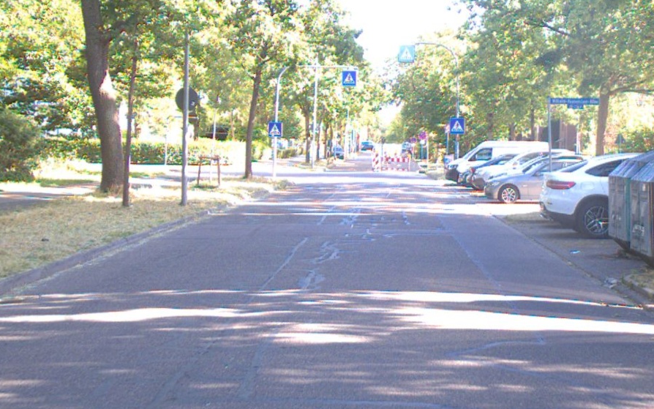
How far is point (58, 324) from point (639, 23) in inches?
1215

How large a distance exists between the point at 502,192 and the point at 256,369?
30203 millimetres

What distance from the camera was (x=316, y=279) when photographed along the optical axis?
1448cm

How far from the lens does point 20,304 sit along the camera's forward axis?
13055mm

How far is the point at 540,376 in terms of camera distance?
27.0 feet

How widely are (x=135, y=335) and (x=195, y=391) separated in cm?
264

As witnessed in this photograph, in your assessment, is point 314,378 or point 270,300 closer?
point 314,378

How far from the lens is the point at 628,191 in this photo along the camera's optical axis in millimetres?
18382

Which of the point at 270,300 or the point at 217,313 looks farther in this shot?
the point at 270,300

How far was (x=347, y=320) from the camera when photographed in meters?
10.9

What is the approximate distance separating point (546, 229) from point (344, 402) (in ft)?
59.7

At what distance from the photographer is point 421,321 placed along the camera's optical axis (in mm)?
11006

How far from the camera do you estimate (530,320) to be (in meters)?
11.2

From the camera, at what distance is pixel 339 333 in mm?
10145

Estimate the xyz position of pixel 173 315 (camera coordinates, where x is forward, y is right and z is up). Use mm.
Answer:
(11471, -1450, -1006)

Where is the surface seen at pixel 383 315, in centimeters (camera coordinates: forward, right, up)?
(1128, 54, -100)

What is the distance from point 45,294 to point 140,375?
566 centimetres

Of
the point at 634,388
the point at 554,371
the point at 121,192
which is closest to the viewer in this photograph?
the point at 634,388

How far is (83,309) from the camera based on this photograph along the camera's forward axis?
487 inches

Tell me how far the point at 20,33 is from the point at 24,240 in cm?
2645

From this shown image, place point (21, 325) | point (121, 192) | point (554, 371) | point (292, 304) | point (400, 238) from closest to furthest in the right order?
1. point (554, 371)
2. point (21, 325)
3. point (292, 304)
4. point (400, 238)
5. point (121, 192)

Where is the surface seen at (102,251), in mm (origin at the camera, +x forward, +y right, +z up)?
(19213, -3552, -697)
